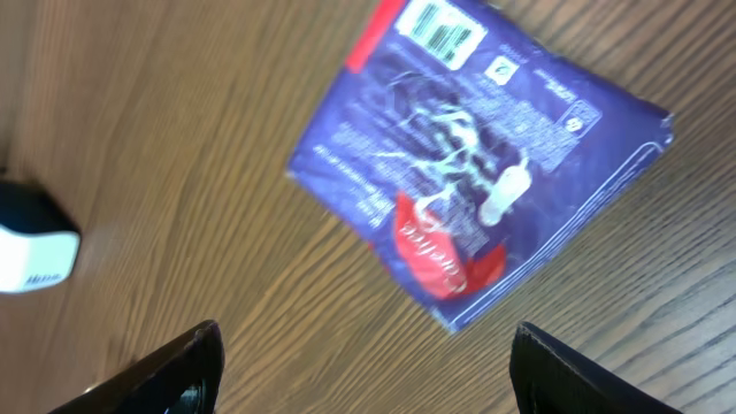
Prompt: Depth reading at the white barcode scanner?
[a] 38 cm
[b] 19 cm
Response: a

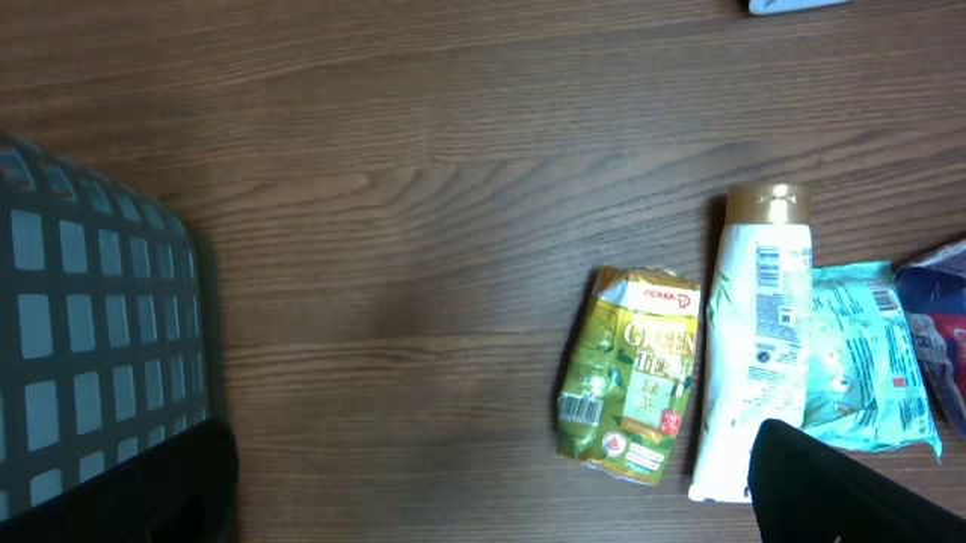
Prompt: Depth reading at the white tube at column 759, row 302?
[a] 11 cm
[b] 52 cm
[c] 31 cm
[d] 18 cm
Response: c

